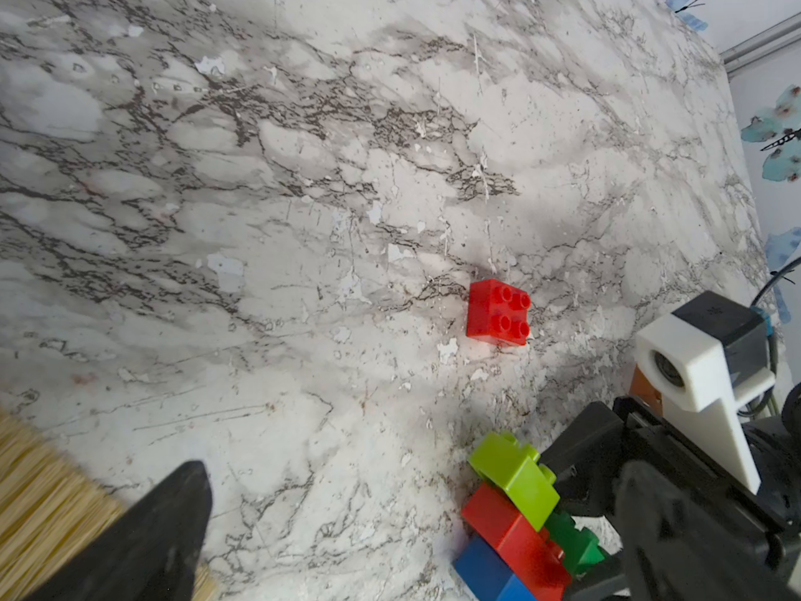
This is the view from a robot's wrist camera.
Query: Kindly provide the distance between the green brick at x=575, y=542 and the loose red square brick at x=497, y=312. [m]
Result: 0.114
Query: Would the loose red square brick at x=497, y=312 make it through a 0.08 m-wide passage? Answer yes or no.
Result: Yes
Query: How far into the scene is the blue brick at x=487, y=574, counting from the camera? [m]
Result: 0.201
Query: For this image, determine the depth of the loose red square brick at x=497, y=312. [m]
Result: 0.241
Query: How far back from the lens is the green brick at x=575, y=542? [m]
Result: 0.212
